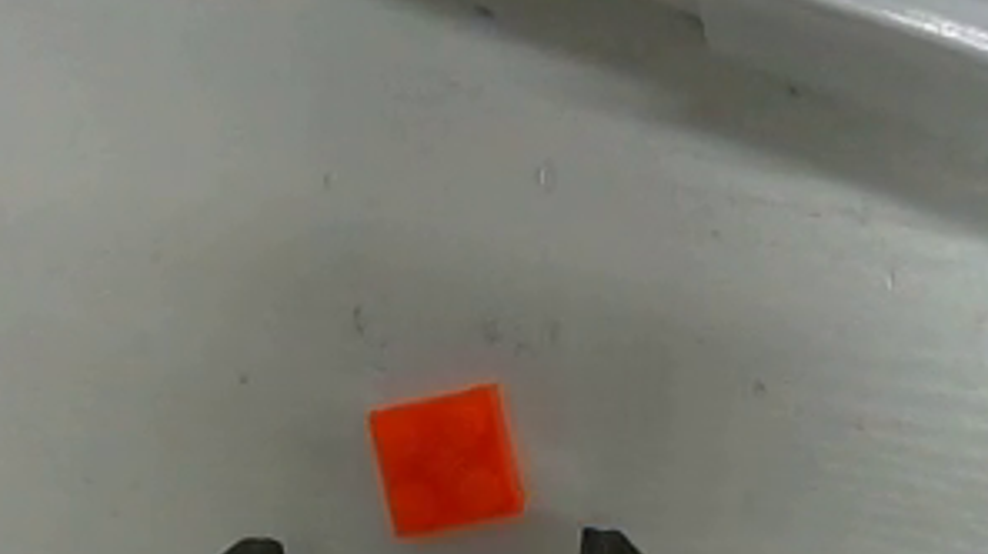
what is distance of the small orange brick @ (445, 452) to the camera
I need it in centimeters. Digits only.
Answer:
15.9
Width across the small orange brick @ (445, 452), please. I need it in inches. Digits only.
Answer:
0.6
